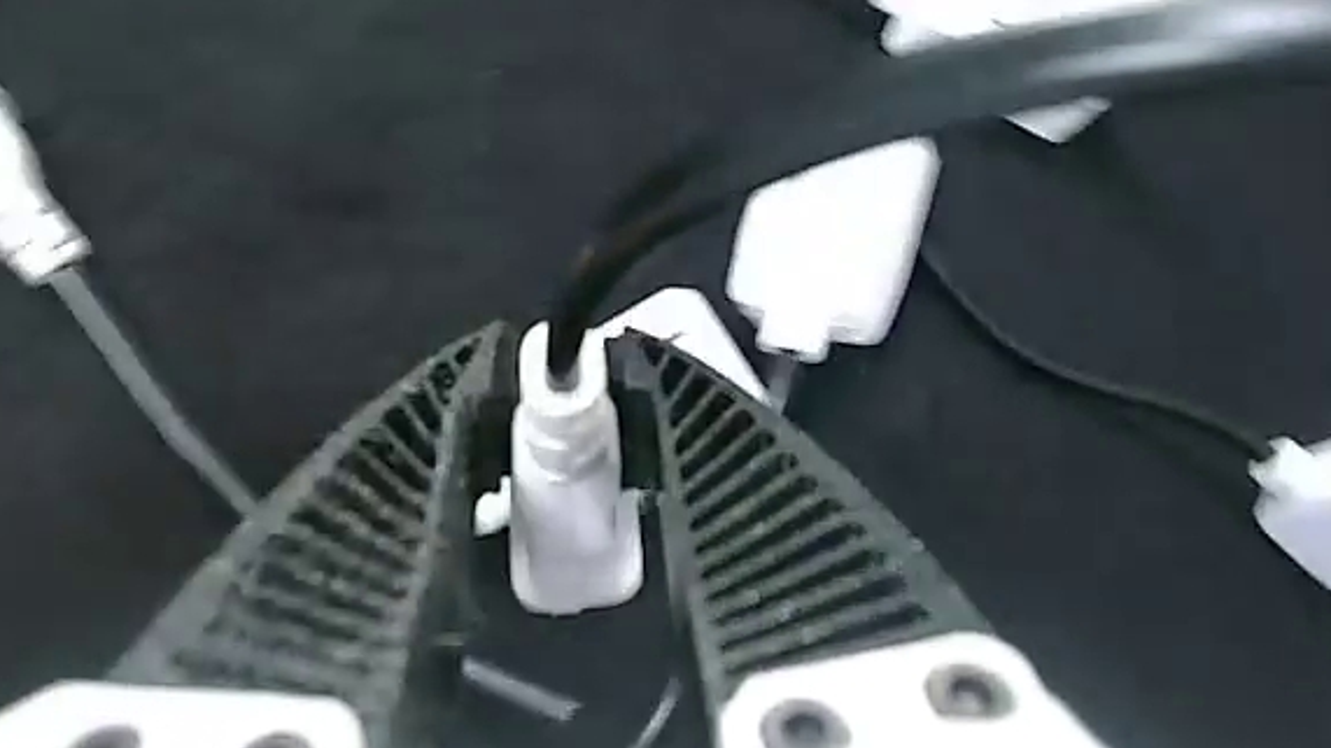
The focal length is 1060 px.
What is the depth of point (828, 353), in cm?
22.5
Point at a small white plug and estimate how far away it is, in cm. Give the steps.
Position in the image: (574, 516)
Edges: (511, 471), (620, 466)
Apparent size = sqrt((620 - 511)^2 + (471 - 466)^2) = 109 px
Actual size ≈ 1.2 cm
Depth = focal length * actual size / apparent size = 1060 * 1.2 / 109 = 11.7 cm
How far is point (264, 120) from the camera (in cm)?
22.8
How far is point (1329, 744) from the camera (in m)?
0.206
